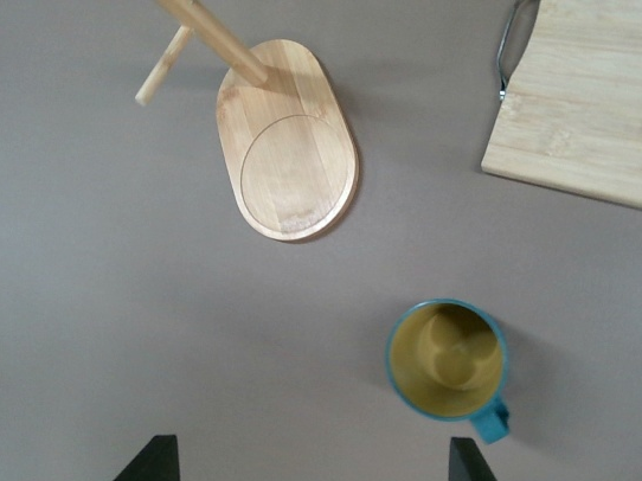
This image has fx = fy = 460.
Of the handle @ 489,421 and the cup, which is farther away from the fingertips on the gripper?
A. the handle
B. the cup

B.

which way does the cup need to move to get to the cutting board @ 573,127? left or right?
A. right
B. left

A.

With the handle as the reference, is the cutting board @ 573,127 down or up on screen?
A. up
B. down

A.

